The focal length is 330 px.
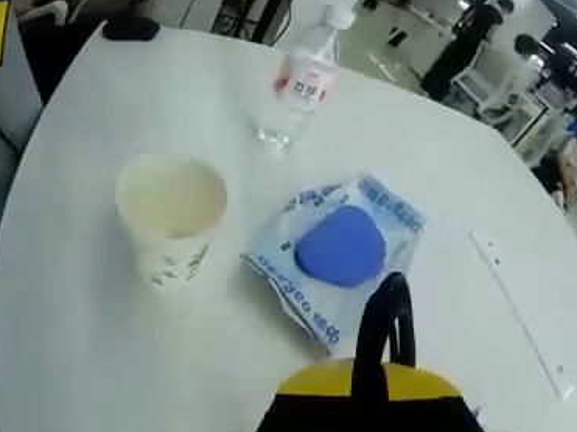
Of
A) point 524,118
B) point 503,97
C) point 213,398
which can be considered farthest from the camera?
point 524,118

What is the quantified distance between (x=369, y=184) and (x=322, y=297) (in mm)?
165

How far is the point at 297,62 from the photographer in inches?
12.26

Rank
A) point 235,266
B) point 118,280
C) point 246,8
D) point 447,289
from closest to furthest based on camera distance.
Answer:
point 118,280, point 235,266, point 447,289, point 246,8

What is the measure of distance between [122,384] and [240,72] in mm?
454

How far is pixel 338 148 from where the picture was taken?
17.36 inches

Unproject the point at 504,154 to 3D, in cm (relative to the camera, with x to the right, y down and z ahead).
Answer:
(61.8, -18.8, 79.4)

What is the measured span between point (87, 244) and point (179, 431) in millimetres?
151

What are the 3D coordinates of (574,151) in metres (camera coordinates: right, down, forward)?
(2.001, -0.496, 1.655)

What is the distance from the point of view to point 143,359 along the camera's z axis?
7.52 inches

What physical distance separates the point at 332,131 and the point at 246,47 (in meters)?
0.255

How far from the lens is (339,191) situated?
35.7cm

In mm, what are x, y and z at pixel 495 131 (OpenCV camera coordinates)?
(681, -297, 921)

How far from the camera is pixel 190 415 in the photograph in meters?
0.177

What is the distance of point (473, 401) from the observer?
0.797 feet

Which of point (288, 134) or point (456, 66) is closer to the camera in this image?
point (288, 134)

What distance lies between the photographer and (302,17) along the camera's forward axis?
1.795m

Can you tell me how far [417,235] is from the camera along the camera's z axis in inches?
13.73

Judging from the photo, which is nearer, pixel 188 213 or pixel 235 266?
pixel 188 213

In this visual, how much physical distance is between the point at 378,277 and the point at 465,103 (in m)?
2.905

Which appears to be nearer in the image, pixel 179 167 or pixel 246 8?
pixel 179 167

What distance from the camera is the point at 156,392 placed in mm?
180

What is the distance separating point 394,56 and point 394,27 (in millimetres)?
866
